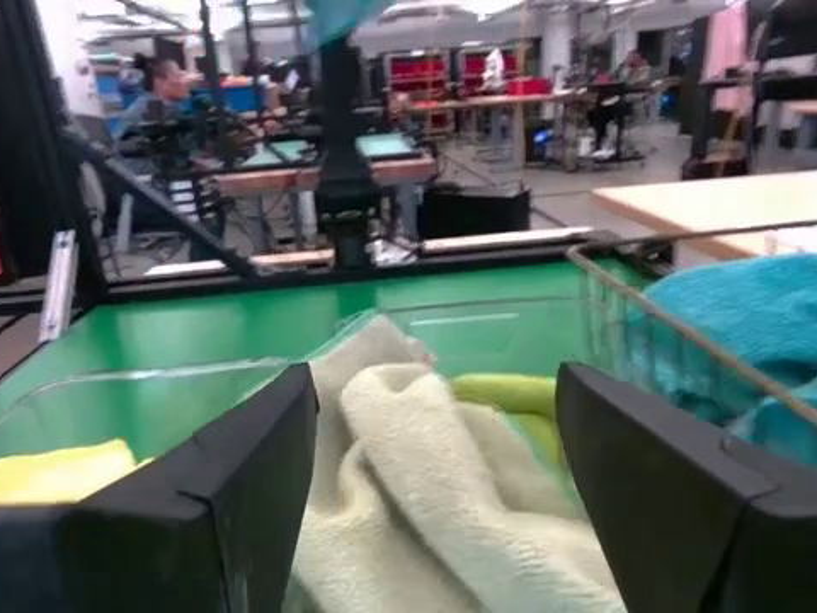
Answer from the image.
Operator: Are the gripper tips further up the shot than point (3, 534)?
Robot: yes
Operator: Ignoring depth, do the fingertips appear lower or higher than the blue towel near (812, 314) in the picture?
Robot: lower
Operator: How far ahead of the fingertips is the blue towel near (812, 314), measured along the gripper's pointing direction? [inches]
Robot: 6.2 inches
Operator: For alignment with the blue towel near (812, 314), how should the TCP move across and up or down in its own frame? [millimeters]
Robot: right: 205 millimeters, down: 43 millimeters
